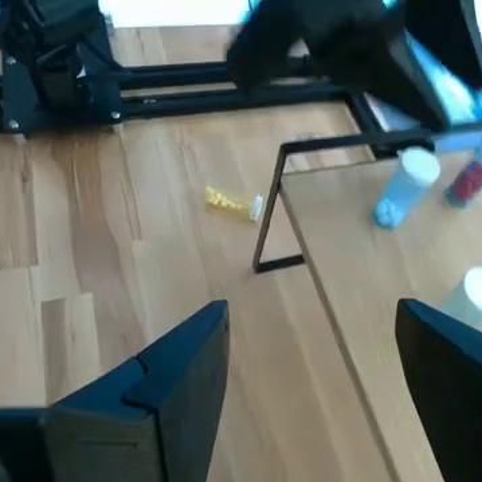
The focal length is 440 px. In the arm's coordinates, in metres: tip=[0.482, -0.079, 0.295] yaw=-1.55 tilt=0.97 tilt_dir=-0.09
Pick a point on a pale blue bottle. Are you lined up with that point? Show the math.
Pale blue bottle: at (418, 169)
Going straight down, the gripper lands at: (232, 472)
Offset right in the picture ≈ 0.094 m
Offset up in the picture ≈ 0.149 m
Picture right, in the arm's axes = (cos(yaw), sin(yaw)) = (cos(-1.55), sin(-1.55)) = (0.021, -1.000)
Picture up, in the arm's axes = (-sin(yaw), cos(yaw)) = (1.000, 0.021)
Move = offset right × picture right + offset up × picture up = 0.094 × (0.021, -1.000) + 0.149 × (1.000, 0.021) = (0.151, -0.091) m
Goal = tip + move = (0.482, -0.079) + (0.151, -0.091) = (0.633, -0.170) m
Distance to move = √(0.151² + (-0.091)²) = 0.176 m
Lined up (within 0.02 m)? 0.176 ≥ 0.02, so no
